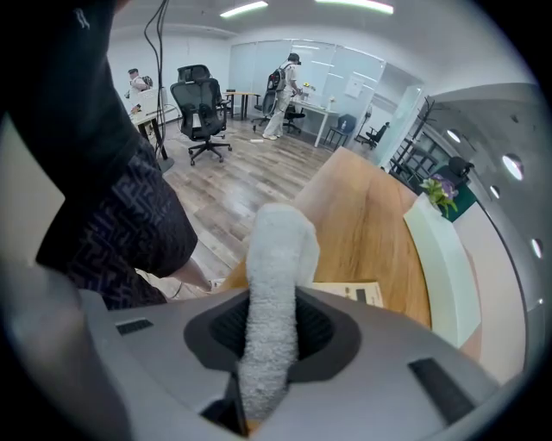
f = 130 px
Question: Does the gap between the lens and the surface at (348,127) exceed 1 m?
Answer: Yes

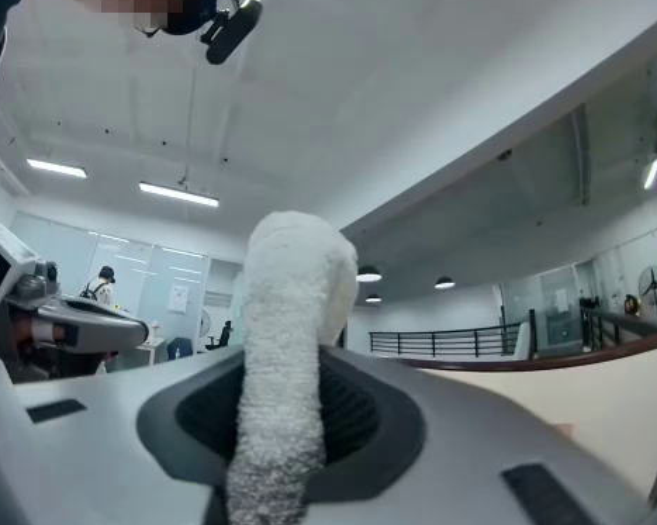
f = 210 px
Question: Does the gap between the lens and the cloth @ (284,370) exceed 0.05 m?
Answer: Yes

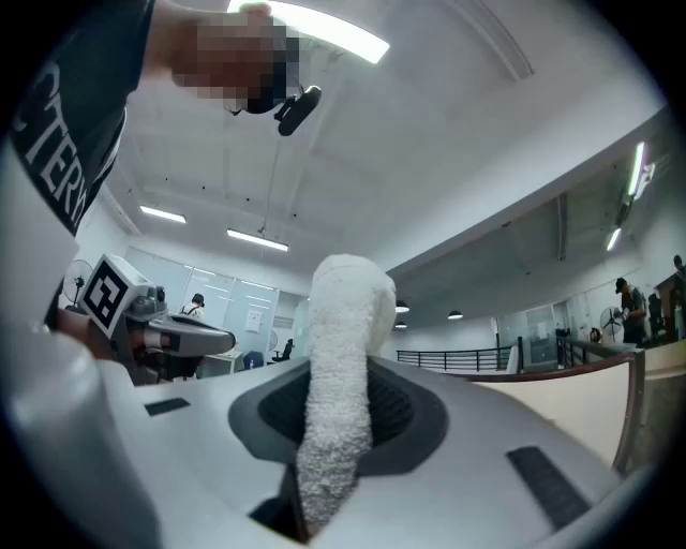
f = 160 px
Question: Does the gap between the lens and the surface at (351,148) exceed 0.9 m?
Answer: Yes

